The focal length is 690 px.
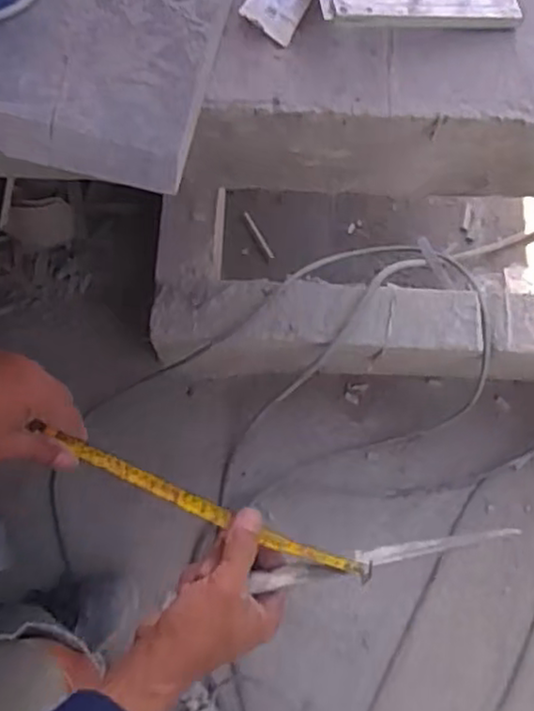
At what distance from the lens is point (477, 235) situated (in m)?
1.27

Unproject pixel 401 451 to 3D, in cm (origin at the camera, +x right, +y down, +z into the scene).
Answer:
(22.8, 16.0, 117.7)

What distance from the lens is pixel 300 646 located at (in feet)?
3.66

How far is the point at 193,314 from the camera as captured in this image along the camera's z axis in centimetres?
103.2

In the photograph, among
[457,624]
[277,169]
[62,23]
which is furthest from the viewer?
[457,624]

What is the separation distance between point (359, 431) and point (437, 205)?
45.2 centimetres

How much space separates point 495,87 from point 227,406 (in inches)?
29.28

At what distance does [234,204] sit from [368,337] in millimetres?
431

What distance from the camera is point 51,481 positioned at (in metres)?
1.17

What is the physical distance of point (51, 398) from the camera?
0.60 m

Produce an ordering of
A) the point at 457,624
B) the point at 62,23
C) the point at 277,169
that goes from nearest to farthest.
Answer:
the point at 62,23
the point at 277,169
the point at 457,624

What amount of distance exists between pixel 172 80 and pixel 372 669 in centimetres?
96.4

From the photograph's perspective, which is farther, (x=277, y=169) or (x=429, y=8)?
(x=277, y=169)

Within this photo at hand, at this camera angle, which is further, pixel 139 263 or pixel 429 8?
pixel 139 263

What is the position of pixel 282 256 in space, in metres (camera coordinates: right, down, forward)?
(0.029, -0.189, 1.285)

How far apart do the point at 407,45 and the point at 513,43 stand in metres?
0.09

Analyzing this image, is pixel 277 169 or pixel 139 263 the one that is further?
pixel 139 263

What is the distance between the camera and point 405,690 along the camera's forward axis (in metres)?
1.11

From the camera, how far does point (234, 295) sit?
1.05 meters

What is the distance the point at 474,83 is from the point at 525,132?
2.26 inches

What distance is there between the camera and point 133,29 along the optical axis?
0.51 m

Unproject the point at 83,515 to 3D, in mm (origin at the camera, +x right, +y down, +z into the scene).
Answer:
(-298, 257, 1157)

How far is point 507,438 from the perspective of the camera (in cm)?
118.5
